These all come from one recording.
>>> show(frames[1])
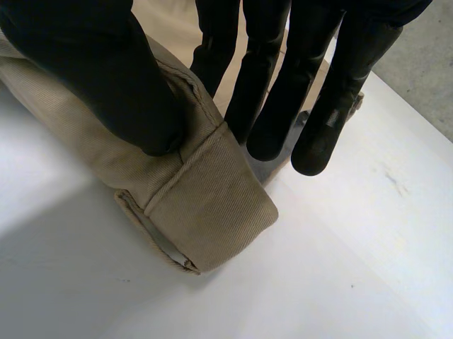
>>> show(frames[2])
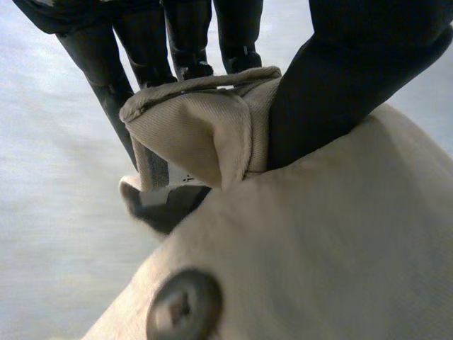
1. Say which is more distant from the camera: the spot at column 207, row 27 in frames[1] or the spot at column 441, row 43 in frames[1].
spot at column 441, row 43 in frames[1]
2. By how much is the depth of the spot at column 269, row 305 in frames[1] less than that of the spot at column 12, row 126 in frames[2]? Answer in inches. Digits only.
18.7
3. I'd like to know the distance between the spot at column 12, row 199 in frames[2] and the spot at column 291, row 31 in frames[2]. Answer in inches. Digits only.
34.7
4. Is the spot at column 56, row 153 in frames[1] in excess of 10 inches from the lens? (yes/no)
No.
